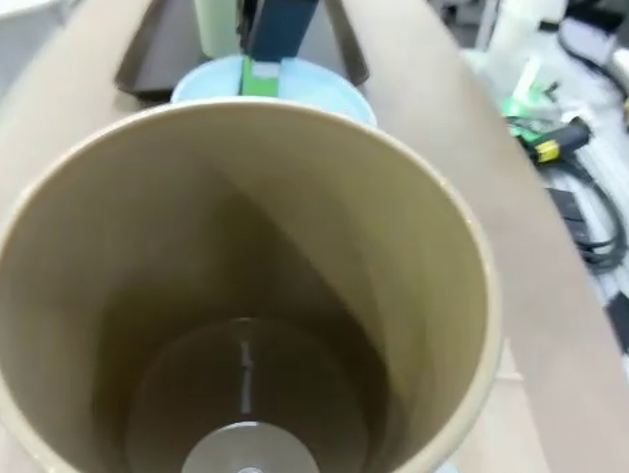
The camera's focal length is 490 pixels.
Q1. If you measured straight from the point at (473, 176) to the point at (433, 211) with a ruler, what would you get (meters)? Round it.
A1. Close to 0.38 m.

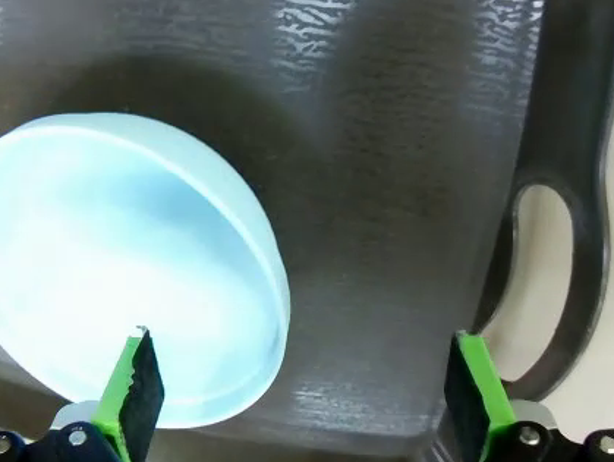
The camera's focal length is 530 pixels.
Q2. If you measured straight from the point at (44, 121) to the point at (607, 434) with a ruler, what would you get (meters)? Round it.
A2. Close to 0.15 m.

